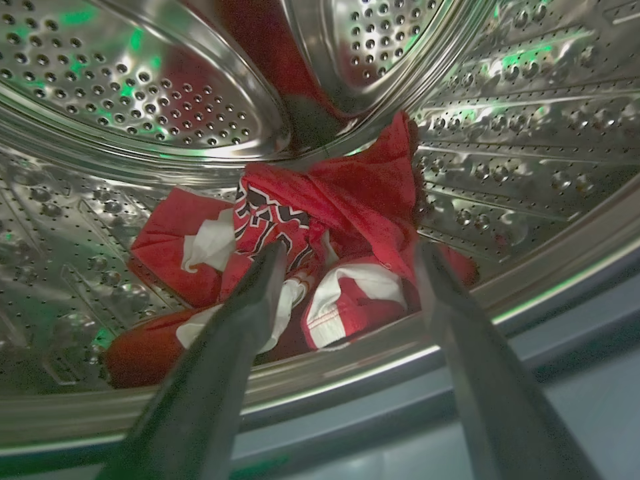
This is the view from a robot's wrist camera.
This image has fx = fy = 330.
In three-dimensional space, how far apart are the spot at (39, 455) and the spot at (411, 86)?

about 0.406 meters

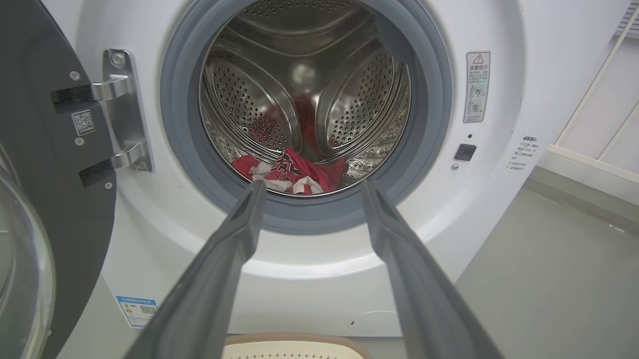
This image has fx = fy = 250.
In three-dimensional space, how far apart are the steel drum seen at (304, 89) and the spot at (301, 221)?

about 0.411 meters

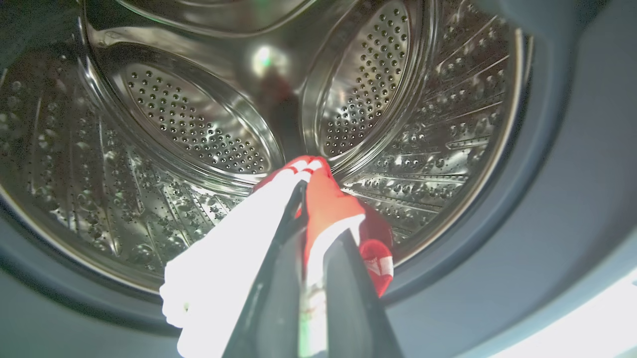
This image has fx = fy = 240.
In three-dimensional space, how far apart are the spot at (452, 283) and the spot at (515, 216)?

about 0.076 meters

